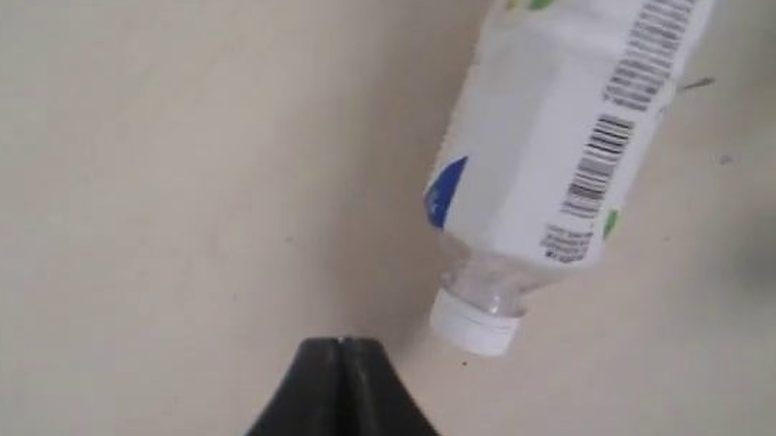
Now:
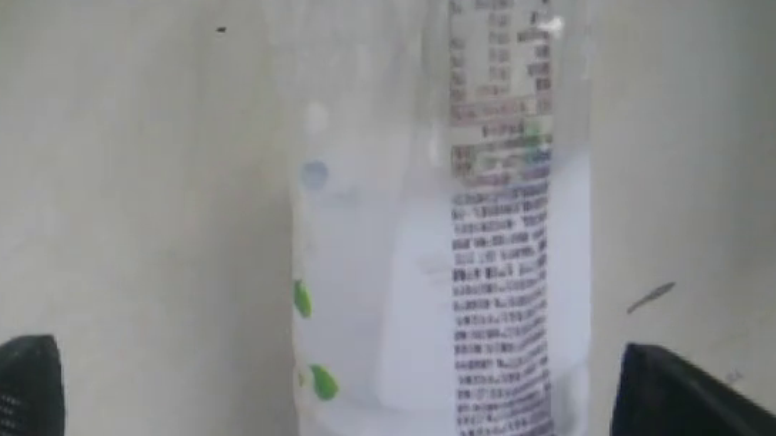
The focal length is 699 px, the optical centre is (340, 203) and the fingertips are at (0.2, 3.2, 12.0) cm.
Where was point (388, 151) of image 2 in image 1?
out of view
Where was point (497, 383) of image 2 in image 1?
[664, 16]
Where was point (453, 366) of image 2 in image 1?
out of view
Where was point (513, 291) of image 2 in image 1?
out of view
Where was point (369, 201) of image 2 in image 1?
out of view
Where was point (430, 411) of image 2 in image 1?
[618, 20]
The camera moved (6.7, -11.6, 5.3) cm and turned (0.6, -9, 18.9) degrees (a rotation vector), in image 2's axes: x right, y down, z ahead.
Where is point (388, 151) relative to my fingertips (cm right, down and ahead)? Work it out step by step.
Same point in image 1: out of view, so can't triangulate
Depth ≈ 11.5 cm
Right of the camera = (x - centre x) · depth / focal length = (388 - 340) · 11.5 / 699 = 0.8 cm
Down from the camera = (y - centre y) · depth / focal length = (151 - 203) · 11.5 / 699 = -0.9 cm
Offset = (right, down, depth) - fingertips = (0.8, -0.9, 11.5) - (0.2, 3.2, 12.0) = (0.6, -4.1, -0.5) cm
Between the fingers? no
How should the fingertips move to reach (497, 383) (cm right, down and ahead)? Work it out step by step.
Same point in image 1: (664, 16)
Lens distortion: small
Without the rotation = (664, 16) rotated by (-0.6, 9, -18.9) degrees = (719, -113)
Parallax in y = -113 - 383 = -496 px
Pixels from centre = -113 - 203 = -316 px
Depth = (focal length · move down - pixels from centre · move ahead) / parallax = (699 · (-11.6) - (-316) · 5.3) / (-496) = (-8108.4 - (-1674.8)) / (-496) = -6433.6 / (-496) = 13.0 cm
Right of the camera = (x - centre x) · depth / focal length = (497 - 340) · 13.0 / 699 = 2.9 cm
Down from the camera = (y - centre y) · depth / focal length = (383 - 203) · 13.0 / 699 = 3.3 cm
Offset = (right, down, depth) - fingertips = (2.9, 3.3, 13.0) - (0.2, 3.2, 12.0) = (2.7, 0.1, 1.0) cm
Between the fingers? maybe
